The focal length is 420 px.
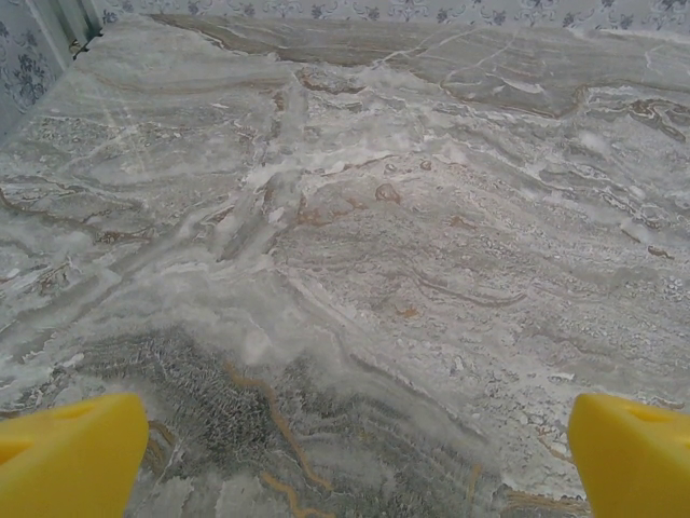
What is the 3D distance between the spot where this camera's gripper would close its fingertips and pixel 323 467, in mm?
66

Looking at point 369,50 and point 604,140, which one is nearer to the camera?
point 604,140

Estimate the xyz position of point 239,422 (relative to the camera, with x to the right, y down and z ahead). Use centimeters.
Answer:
(-4.1, 6.0, 15.6)

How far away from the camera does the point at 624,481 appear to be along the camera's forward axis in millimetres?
76

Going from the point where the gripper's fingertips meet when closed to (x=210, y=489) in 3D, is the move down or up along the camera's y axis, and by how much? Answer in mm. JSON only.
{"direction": "down", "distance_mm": 43}

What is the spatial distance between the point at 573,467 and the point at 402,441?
6.0 centimetres

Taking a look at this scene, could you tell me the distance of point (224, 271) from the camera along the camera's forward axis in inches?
7.84

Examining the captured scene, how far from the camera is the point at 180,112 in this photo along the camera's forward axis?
28.1cm

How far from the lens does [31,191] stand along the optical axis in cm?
23.2

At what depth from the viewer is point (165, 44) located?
1.122ft

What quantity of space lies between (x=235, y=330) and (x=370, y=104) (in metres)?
0.186

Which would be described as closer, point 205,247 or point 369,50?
point 205,247

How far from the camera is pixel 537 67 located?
12.74 inches

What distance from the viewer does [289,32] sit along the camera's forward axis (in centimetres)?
35.6

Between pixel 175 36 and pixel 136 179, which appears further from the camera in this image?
pixel 175 36

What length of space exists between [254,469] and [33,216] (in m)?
0.181

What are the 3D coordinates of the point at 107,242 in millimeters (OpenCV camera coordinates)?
(-121, -9, 210)

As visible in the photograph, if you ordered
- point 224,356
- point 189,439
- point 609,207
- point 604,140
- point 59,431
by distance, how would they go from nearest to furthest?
point 59,431
point 189,439
point 224,356
point 609,207
point 604,140

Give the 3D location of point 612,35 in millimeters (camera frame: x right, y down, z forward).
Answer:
(226, -193, 359)

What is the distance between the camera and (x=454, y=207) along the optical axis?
0.745ft

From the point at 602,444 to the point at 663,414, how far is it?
1.2cm

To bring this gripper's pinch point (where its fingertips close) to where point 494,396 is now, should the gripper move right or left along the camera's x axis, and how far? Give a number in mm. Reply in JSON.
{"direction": "right", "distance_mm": 54}

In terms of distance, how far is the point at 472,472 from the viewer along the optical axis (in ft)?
0.479

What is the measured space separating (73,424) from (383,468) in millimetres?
103

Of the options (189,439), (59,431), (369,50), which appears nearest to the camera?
(59,431)

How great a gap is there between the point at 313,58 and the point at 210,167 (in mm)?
142

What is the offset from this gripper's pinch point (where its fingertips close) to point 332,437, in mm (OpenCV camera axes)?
(-8, 29, 60)
